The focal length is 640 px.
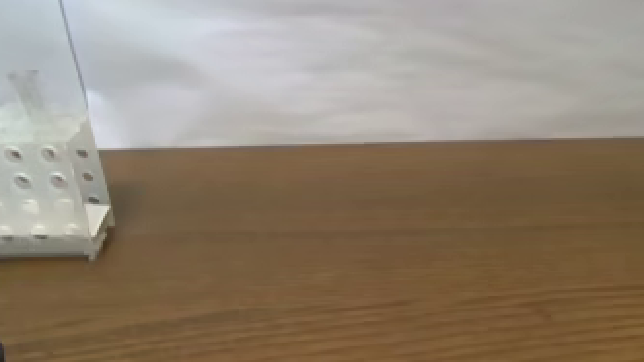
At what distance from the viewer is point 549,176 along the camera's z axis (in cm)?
56.6

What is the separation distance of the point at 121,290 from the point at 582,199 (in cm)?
37.0

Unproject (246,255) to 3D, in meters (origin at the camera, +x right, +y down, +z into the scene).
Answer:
(-0.052, 0.055, 0.468)

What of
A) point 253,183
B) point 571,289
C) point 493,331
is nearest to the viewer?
point 493,331

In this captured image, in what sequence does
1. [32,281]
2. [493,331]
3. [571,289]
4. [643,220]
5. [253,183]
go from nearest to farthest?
1. [493,331]
2. [571,289]
3. [32,281]
4. [643,220]
5. [253,183]

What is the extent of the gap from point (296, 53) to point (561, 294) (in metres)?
0.330

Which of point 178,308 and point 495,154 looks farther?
point 495,154

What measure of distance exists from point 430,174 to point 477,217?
0.276 feet

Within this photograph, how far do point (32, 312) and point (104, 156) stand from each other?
23.3 cm

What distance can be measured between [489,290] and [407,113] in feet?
0.849

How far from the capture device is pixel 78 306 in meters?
0.423

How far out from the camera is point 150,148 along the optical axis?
0.644 metres

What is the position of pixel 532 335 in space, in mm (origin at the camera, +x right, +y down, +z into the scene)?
(129, 95, 371)

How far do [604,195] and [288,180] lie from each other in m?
0.279

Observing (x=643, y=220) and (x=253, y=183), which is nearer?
(x=643, y=220)

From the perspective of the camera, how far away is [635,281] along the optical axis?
415 millimetres

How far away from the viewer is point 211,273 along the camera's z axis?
45.0cm

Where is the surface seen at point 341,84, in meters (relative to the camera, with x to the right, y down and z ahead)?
(0.021, -0.090, 0.617)

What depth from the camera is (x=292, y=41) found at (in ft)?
1.968

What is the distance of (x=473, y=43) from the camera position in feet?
1.967

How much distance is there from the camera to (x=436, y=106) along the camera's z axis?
2.060ft

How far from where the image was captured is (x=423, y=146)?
63.0cm
